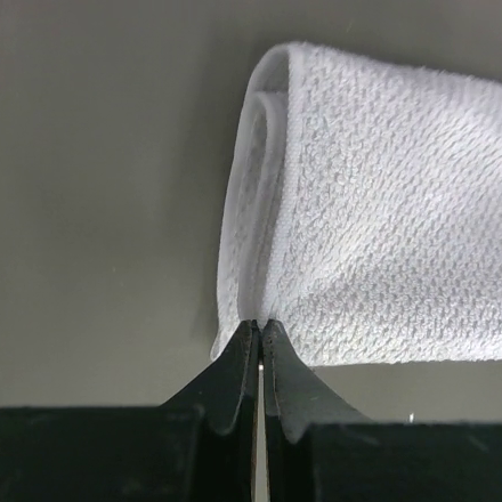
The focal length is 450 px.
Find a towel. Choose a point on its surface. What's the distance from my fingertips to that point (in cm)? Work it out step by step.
Where the fingertips would meet: at (260, 332), depth ≈ 14.9 cm
Towel: at (420, 213), depth ≈ 16.3 cm
Forward = object depth - fingertip depth = 16.3 - 14.9 = 1.4 cm
Right of the fingertips ≈ 5.9 cm
Down from the fingertips ≈ -4.1 cm
Straight-line distance = sqrt(forward^2 + right^2 + down^2) = sqrt(1.4^2 + 5.9^2 + (-4.1)^2) = 7.3 cm
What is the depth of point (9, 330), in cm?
17.4
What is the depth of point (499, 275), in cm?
17.7
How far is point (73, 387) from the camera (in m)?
0.191
